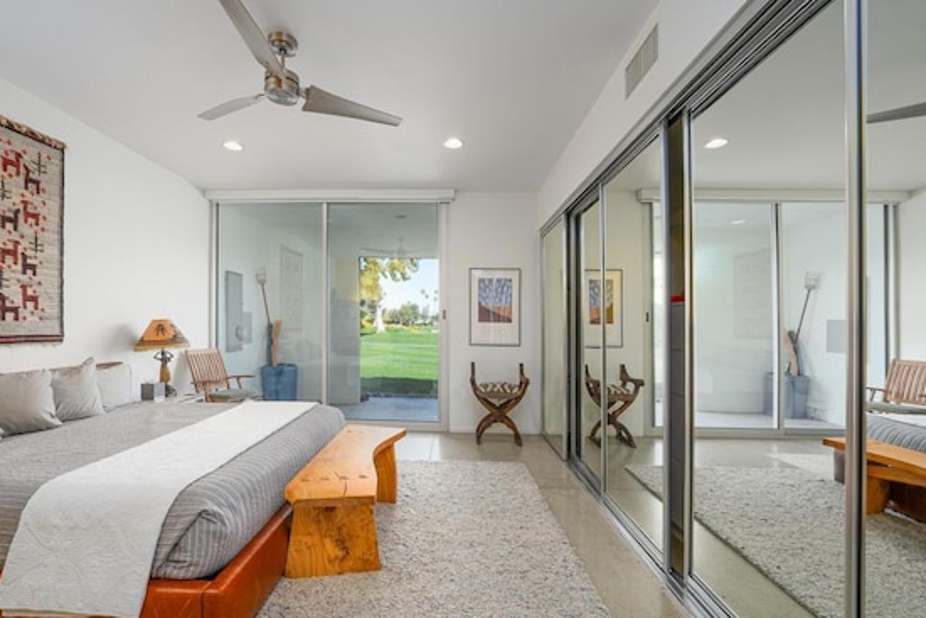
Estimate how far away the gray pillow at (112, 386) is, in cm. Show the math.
Edges: (108, 362), (108, 411)
Actual span ≈ 38.4 cm
Apparent span = 411 − 362 = 49 px
Focal length ≈ 450 px
Distance = focal length × actual span ÷ apparent span = 450 × 38.4 ÷ 49 = 352.7 cm
